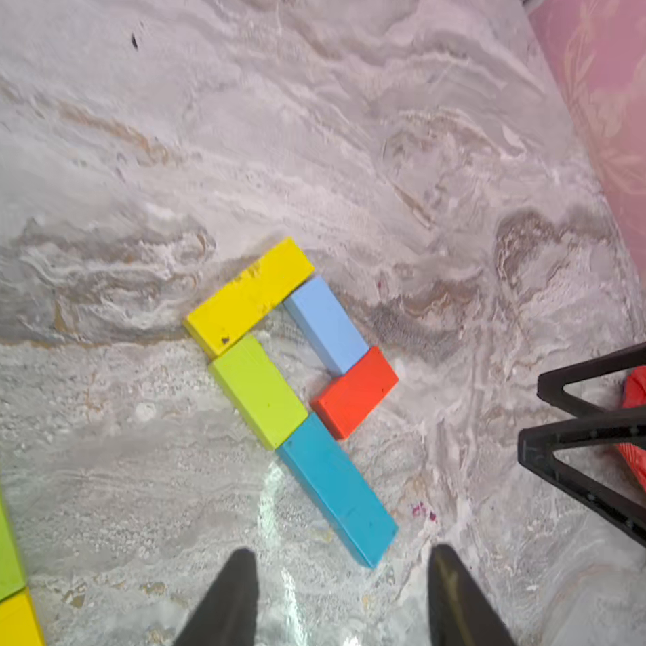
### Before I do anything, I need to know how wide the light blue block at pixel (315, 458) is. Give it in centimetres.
3.2 cm

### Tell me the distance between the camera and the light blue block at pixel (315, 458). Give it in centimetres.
27.5 cm

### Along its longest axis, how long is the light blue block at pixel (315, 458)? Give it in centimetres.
8.9 cm

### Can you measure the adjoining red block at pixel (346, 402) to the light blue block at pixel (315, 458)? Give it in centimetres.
4.0 cm

